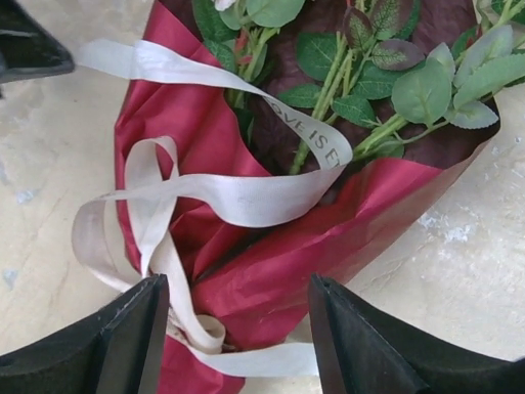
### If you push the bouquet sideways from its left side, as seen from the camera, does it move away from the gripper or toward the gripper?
Away from the gripper

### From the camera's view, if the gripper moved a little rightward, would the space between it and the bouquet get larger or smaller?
Smaller

